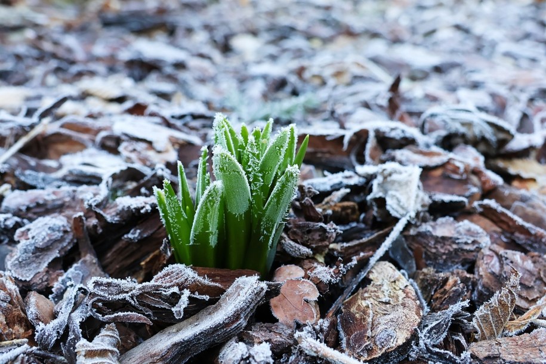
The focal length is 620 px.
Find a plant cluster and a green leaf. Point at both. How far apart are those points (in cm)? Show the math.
Plant cluster: at (234, 199), depth ≈ 29.4 cm
Green leaf: at (234, 204), depth ≈ 29.6 cm
Difference in the image plane ≈ 0.3 cm
Depth difference = 29.6 − 29.4 = 0.2 cm
Straight-line distance = √(difference in the image plane² + depth difference²) = √(0.3² + 0.2²) = 0.4 cm
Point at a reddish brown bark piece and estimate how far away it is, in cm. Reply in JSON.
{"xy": [381, 316], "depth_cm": 30.6}
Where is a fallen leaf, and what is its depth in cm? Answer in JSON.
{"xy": [497, 309], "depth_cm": 30.3}
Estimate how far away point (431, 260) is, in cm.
36.0
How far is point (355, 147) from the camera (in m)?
0.435
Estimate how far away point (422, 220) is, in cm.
38.0
